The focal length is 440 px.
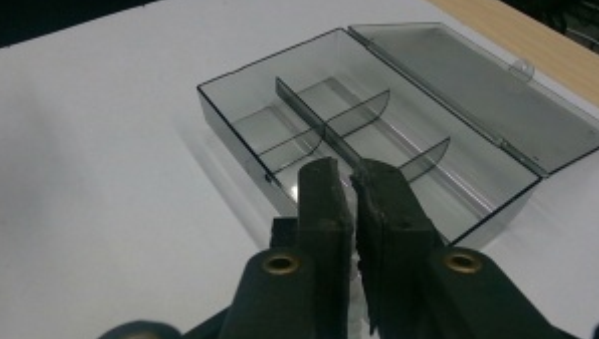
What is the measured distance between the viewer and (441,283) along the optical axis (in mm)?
66

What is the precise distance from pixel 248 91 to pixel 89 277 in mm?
159

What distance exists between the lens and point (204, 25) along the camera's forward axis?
1.370 feet

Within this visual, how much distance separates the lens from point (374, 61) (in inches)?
12.48

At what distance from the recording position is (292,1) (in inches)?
17.42

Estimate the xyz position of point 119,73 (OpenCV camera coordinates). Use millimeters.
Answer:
(-152, -82, 372)

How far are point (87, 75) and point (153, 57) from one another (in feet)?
0.185

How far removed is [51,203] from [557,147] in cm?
34.4

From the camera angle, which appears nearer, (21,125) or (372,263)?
(372,263)

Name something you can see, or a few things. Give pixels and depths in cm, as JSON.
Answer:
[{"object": "compartment box", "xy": [386, 119], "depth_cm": 31.9}]

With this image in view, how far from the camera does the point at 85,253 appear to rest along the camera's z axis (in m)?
0.262

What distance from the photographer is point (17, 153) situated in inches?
12.41

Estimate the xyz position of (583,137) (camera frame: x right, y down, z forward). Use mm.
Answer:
(206, -23, 311)

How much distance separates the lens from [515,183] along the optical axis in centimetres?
25.7

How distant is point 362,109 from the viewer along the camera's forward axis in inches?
12.04

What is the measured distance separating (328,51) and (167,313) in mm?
217

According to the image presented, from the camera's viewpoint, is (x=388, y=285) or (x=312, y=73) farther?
(x=312, y=73)

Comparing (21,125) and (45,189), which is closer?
(45,189)
